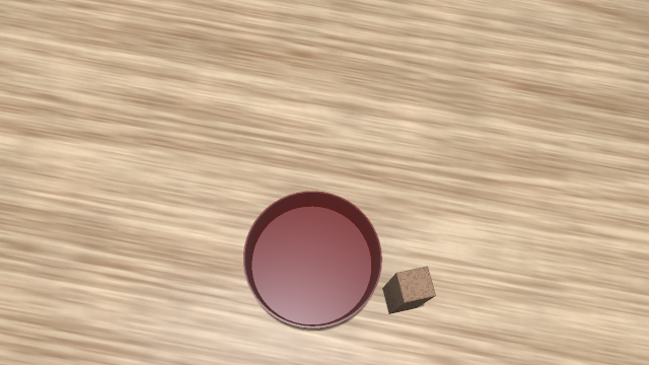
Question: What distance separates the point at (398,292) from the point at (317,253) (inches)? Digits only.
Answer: 3.6

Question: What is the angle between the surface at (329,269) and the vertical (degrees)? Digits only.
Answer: 90

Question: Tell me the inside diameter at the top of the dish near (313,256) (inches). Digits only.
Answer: 4.5

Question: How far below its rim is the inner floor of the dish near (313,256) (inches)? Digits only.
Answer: 1.1

